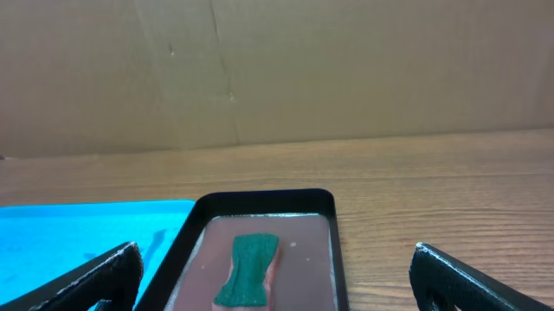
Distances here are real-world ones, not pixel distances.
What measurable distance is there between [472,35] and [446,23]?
53 millimetres

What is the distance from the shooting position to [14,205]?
51.9cm

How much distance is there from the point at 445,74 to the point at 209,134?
502mm

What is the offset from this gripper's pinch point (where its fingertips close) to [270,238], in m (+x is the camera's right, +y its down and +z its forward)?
(-0.004, 0.062, 0.226)

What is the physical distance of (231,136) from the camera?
646 millimetres

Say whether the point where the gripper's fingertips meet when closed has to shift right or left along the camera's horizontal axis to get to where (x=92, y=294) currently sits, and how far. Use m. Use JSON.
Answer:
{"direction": "left", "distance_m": 0.046}

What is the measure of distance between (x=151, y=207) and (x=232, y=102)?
27.6cm

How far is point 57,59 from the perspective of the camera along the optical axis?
61.3cm

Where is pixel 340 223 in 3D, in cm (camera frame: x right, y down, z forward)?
(8.8, 9.2, 37.5)

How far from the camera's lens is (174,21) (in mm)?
535

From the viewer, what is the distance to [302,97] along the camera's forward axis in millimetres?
583

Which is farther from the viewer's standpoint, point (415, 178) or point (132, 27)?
point (132, 27)

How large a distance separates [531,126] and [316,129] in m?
0.43

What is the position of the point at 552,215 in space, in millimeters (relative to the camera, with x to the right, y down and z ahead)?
(340, 75, 341)

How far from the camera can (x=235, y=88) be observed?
58.9cm

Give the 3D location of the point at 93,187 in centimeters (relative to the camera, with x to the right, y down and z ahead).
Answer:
(-35.9, 6.5, 55.2)

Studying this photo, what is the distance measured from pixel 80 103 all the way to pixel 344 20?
0.62 m

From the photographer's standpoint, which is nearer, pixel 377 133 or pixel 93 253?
pixel 93 253

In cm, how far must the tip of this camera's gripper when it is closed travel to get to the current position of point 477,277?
5.7

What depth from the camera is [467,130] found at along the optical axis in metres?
0.58

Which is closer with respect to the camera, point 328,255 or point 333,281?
point 333,281

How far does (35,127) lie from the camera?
2.386 feet

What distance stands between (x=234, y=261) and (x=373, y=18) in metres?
0.46

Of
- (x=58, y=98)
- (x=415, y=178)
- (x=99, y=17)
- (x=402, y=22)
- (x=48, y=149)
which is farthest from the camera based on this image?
(x=48, y=149)

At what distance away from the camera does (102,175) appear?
23.32 inches

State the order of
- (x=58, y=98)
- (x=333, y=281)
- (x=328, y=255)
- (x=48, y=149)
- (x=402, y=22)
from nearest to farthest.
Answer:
(x=333, y=281), (x=328, y=255), (x=402, y=22), (x=58, y=98), (x=48, y=149)

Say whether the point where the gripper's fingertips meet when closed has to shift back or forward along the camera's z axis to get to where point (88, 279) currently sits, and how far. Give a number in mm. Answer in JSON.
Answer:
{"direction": "back", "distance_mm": 25}
